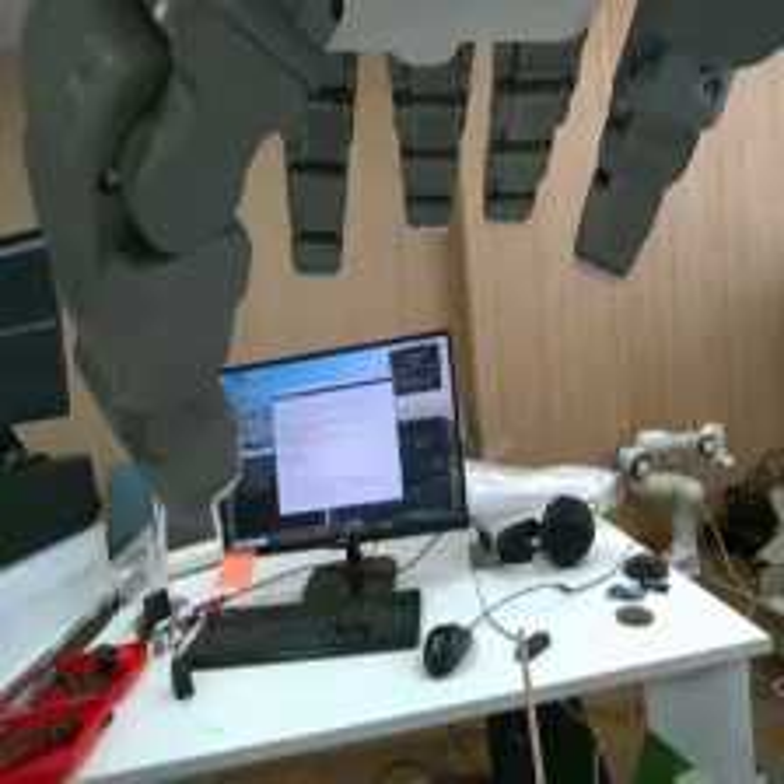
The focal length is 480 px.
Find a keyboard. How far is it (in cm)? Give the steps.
Position in the image: (390, 621)
Edge pixels: (192, 642), (419, 619)
Apparent size = sqrt((419 - 192)^2 + (642 - 619)^2) = 228 px
Physical size: about 41.9 cm
Distance = focal length * physical size / apparent size = 480 * 41.9 / 228 = 88.2 cm
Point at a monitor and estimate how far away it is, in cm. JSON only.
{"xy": [348, 446], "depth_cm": 102.7}
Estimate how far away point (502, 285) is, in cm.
246.8
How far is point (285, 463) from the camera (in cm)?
103.8
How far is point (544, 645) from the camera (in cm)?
74.7
